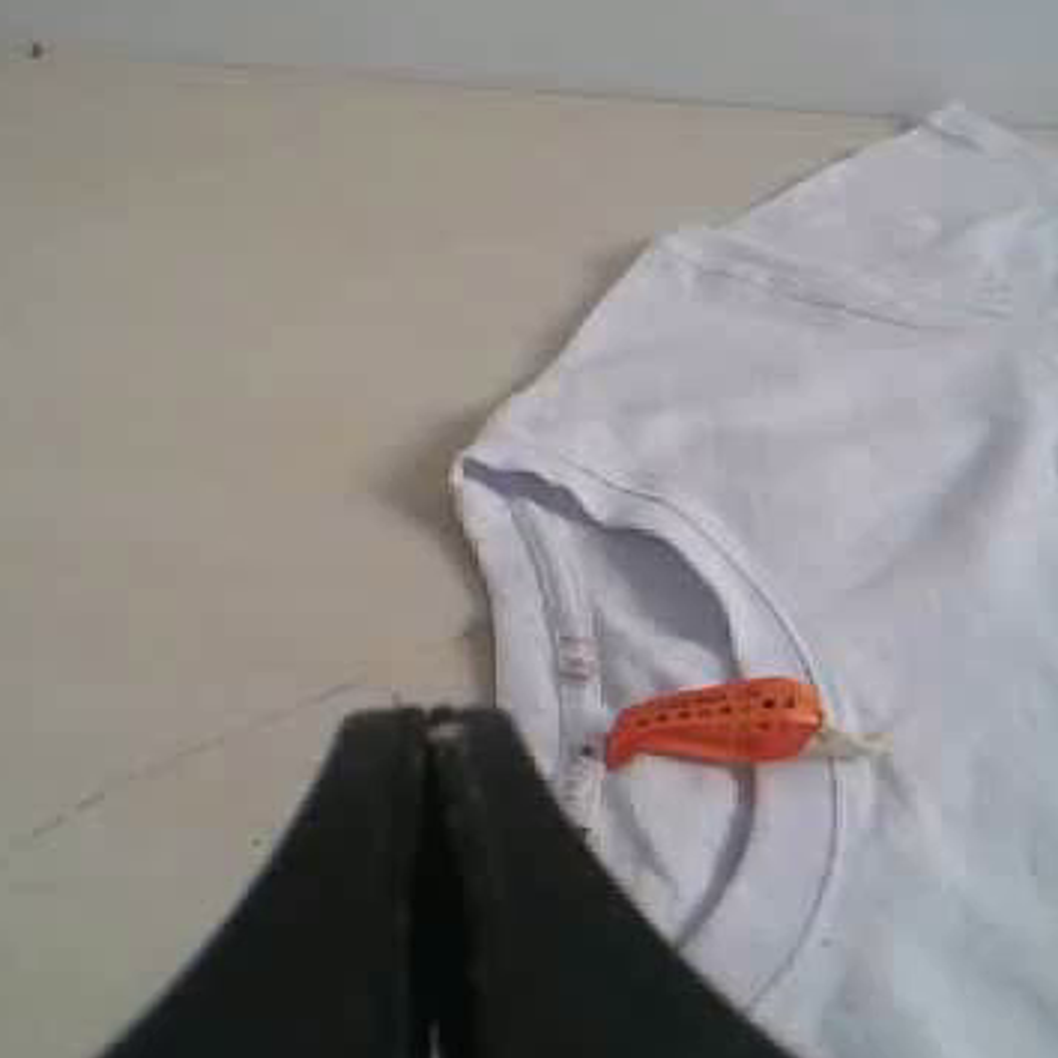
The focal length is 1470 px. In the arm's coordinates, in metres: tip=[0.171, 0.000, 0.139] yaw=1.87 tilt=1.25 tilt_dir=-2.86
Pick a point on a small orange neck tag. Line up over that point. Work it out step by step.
Small orange neck tag: pixel (715, 721)
Going straight down, the gripper lands: below the picture
Error right in the picture ~ 0.078 m
Error up in the picture ~ 0.145 m
Picture right, in the arm's axes = (cos(yaw), sin(yaw)) = (cos(1.87), sin(1.87)) = (-0.295, 0.956)
Picture up, in the arm's axes = (-sin(yaw), cos(yaw)) = (-0.956, -0.295)
Move = error right * picture right + error up * picture up = 0.078 * (-0.295, 0.956) + 0.145 * (-0.956, -0.295) = (-0.162, 0.032) m
Target = tip + move = (0.171, 0.000) + (-0.162, 0.032) = (0.009, 0.032) m
Distance to move = sqrt((-0.162)**2 + 0.032**2) = 0.165 m
Lined up before moving (within 0.02 m)? 0.165 >= 0.02, so no
